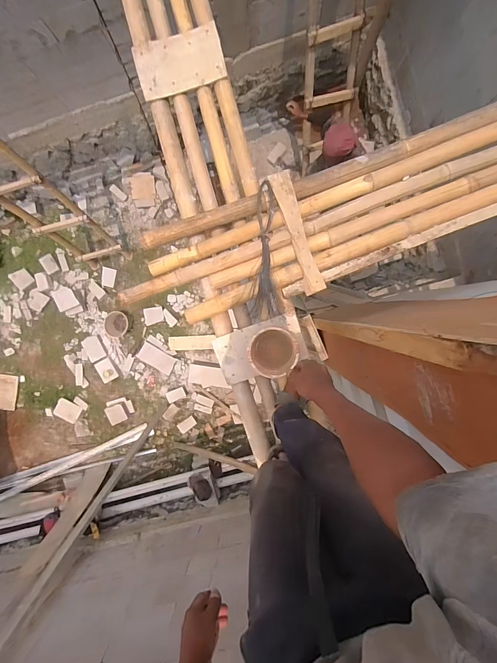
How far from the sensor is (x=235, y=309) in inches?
45.69

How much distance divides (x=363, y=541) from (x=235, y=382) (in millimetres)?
683

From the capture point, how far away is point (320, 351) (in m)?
2.076

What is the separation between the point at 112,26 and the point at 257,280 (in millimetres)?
1567

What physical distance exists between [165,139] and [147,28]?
0.351 m

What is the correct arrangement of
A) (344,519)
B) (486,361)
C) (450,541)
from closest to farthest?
1. (450,541)
2. (486,361)
3. (344,519)

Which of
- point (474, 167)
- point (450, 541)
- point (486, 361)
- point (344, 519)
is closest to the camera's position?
point (450, 541)

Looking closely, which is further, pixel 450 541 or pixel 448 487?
pixel 448 487

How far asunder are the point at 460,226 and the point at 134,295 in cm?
108.3

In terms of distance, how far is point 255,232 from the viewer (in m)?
1.092

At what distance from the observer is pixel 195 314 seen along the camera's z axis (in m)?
1.129

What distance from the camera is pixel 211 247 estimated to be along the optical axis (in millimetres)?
1106

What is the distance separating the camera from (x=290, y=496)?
627 mm

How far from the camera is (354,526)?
0.591 metres

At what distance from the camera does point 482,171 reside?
3.360 ft

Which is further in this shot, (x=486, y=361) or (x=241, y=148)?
(x=241, y=148)

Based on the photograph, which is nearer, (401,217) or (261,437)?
(401,217)

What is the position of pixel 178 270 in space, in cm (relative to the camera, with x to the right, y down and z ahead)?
(-23.6, -20.6, 110.4)

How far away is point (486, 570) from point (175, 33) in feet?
4.875

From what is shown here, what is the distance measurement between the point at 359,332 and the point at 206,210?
668 mm

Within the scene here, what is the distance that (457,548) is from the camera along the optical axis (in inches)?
9.23

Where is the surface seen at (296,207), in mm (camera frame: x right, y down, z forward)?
(152, -396, 1046)

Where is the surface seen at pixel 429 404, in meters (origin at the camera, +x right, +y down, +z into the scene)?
(0.458, 0.184, 0.831)
